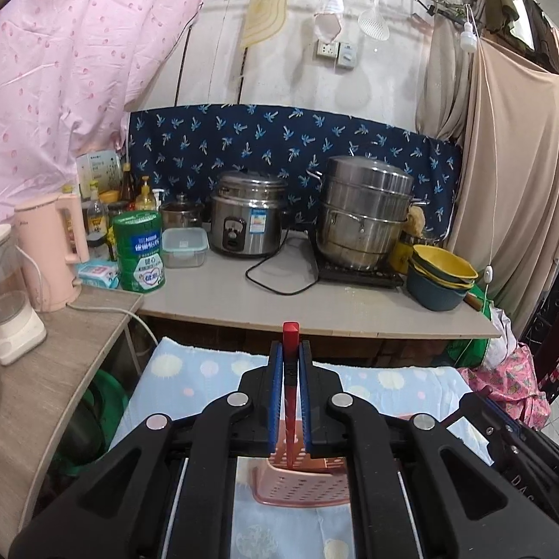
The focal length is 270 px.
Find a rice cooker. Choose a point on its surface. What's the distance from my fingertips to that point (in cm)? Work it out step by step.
Where the fingertips would meet: pixel (289, 347), depth ≈ 13.1 cm
Rice cooker: pixel (247, 215), depth ≈ 75.4 cm
Forward = object depth - fingertip depth = 75.4 - 13.1 = 62.3 cm
Right of the fingertips ≈ -12.6 cm
Down from the fingertips ≈ -22.0 cm
Total distance = √(forward² + right² + down²) = √(62.3² + (-12.6)² + (-22.0)²) = 67.3 cm
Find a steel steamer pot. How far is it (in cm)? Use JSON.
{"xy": [363, 215], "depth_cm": 67.2}
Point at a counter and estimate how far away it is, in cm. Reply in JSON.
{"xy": [221, 301], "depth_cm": 61.6}
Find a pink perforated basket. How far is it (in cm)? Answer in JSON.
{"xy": [302, 482], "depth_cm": 20.2}
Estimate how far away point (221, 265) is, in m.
0.772
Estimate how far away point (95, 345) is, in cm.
37.4
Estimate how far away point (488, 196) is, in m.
0.839
